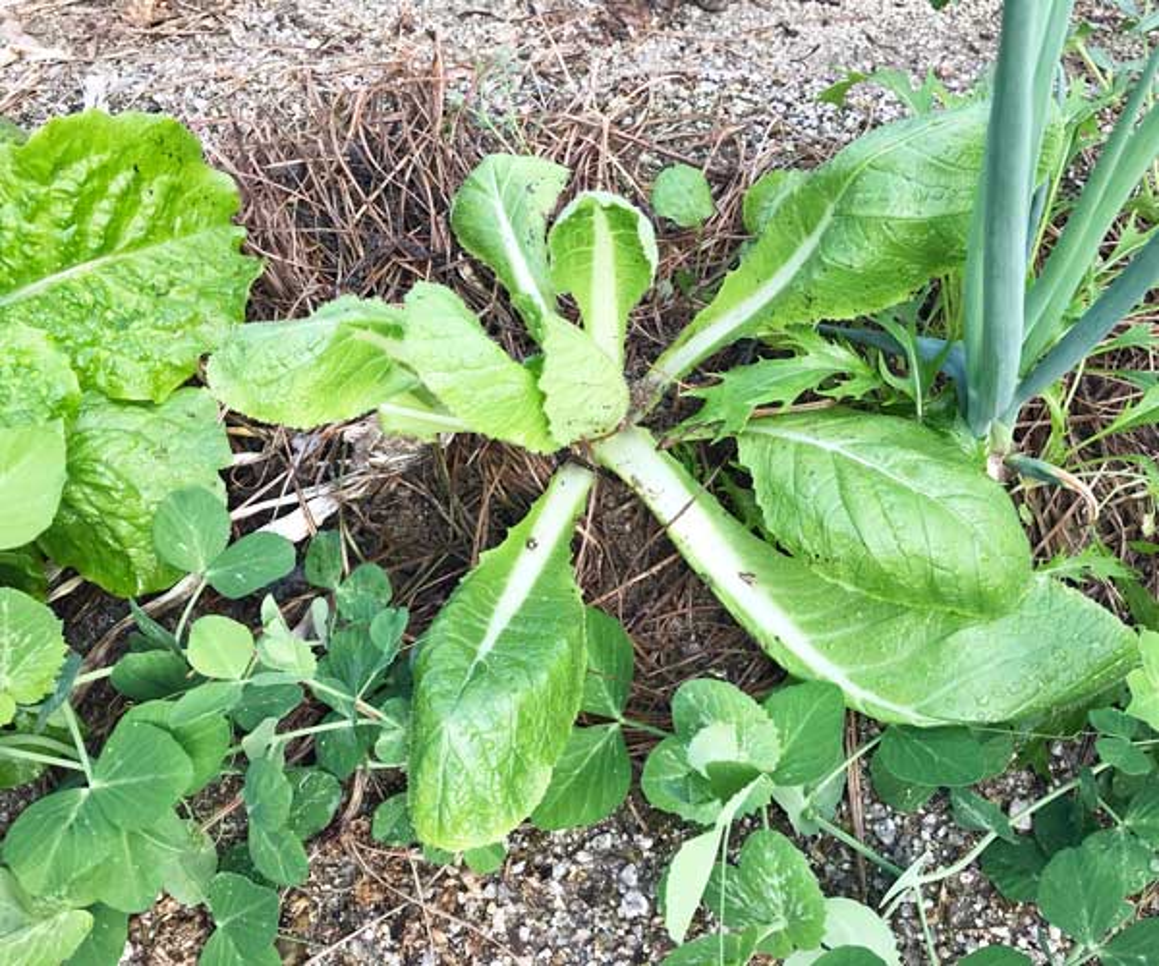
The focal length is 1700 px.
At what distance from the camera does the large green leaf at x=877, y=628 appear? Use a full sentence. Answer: The large green leaf at x=877, y=628 lies at roughly 674 mm from the camera.
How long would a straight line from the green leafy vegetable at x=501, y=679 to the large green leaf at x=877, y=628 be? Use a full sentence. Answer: As the crow flies, the green leafy vegetable at x=501, y=679 to the large green leaf at x=877, y=628 is 154 mm.
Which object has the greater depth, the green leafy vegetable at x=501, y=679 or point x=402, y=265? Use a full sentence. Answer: In terms of distance to the camera, between the green leafy vegetable at x=501, y=679 and point x=402, y=265 the larger belongs to point x=402, y=265.
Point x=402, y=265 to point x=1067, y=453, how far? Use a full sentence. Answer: The straight-line distance between point x=402, y=265 and point x=1067, y=453 is 307 mm.
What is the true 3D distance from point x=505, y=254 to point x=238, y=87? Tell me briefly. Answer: Straight-line distance, point x=505, y=254 to point x=238, y=87: 231 mm.
